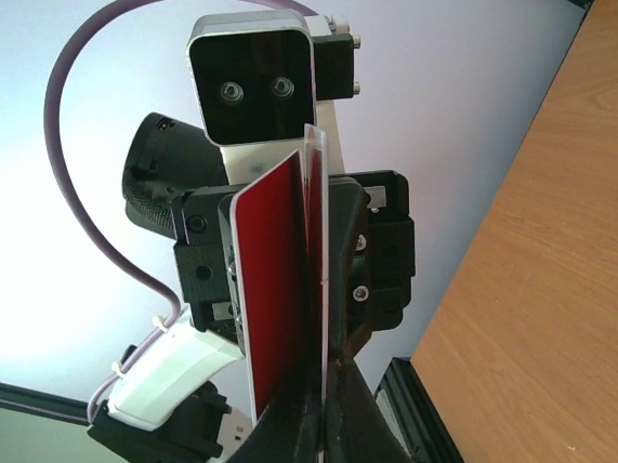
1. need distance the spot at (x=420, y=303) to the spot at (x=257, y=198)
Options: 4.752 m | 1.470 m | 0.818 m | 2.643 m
0.818 m
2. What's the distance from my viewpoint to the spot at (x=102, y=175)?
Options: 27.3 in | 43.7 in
27.3 in
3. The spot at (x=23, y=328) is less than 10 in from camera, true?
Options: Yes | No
No
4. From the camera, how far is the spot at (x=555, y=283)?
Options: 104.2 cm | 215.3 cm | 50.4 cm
50.4 cm
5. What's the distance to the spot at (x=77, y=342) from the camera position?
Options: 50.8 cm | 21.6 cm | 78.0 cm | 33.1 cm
78.0 cm
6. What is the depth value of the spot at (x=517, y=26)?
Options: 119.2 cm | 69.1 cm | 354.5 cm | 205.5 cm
69.1 cm
